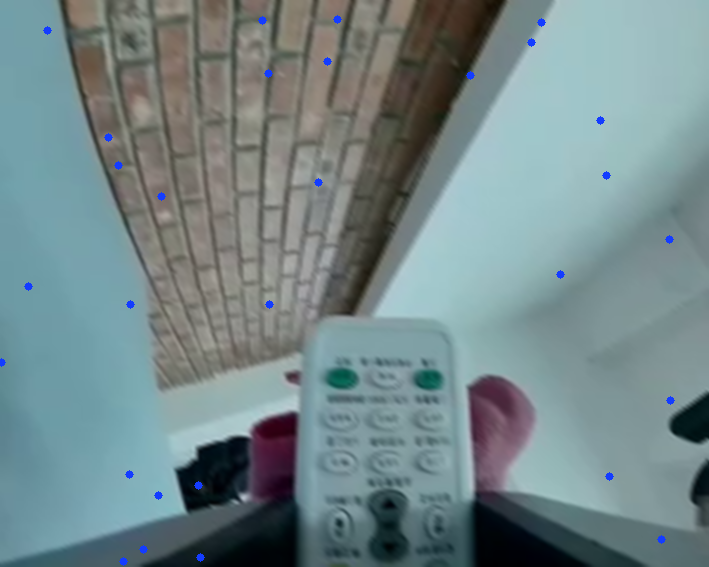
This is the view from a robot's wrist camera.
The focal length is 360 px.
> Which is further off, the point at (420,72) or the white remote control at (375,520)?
point at (420,72)
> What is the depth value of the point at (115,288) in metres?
0.546
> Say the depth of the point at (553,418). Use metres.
1.965
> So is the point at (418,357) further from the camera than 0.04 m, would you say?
yes
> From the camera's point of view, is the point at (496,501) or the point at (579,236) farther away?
point at (579,236)
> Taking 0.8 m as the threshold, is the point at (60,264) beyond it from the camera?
no
